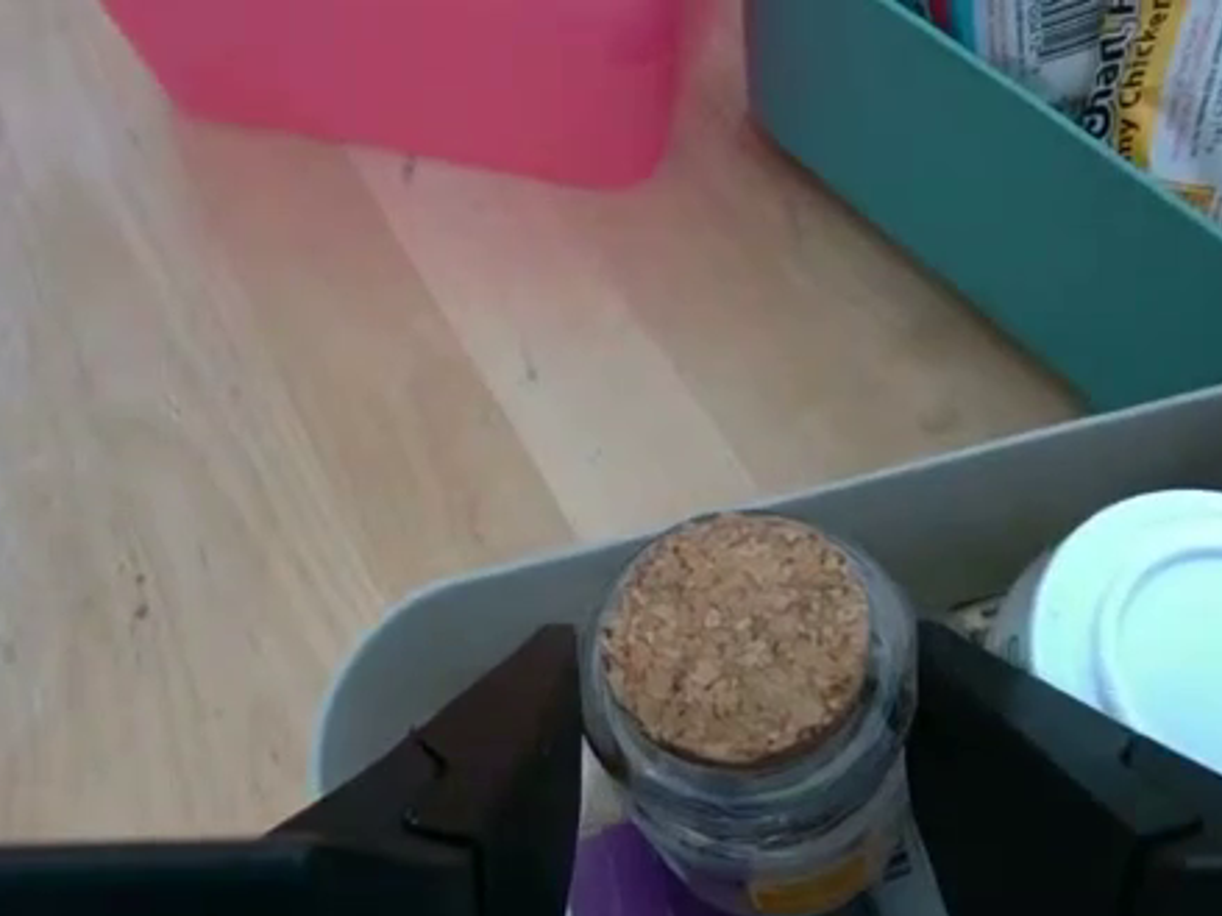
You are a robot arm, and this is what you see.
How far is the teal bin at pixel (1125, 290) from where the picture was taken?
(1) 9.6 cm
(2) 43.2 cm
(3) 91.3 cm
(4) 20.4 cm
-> 4
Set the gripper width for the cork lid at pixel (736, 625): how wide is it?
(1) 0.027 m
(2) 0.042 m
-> 1
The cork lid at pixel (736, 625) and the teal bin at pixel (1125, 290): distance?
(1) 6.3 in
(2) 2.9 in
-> 1
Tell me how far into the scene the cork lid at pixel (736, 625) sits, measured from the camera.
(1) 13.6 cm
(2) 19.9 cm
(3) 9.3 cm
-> 3
